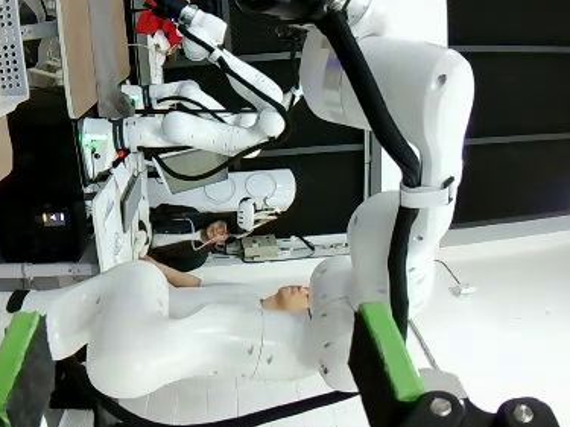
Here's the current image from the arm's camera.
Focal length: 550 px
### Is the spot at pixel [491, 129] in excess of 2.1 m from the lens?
yep

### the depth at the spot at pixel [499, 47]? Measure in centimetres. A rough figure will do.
448 cm

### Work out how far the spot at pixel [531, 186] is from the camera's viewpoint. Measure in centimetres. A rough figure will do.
501 cm

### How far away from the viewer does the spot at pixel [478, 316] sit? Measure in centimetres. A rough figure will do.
384 cm

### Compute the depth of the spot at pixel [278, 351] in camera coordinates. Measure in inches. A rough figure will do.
29 in

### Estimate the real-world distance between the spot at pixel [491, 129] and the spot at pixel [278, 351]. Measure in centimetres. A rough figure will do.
452 cm

